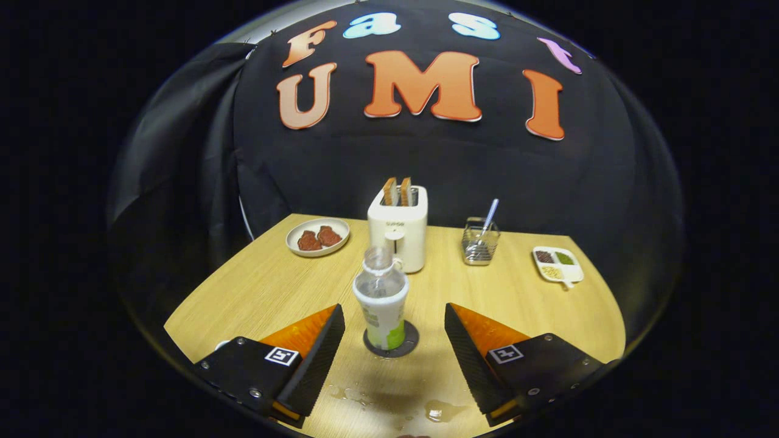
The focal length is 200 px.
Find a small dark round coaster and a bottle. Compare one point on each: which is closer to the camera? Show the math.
Small dark round coaster: pixel (406, 347), depth ≈ 25.0 cm
Bottle: pixel (380, 286), depth ≈ 16.5 cm
Comparison: 16.5 < 25.0
Closer to the camera: bottle
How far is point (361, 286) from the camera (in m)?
0.168
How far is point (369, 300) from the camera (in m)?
0.164
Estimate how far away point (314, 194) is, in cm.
76.2
